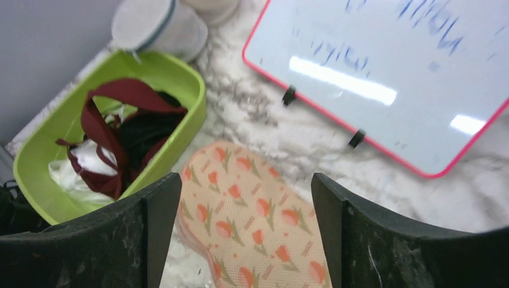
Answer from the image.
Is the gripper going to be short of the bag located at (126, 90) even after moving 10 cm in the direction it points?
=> Yes.
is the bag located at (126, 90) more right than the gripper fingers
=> No.
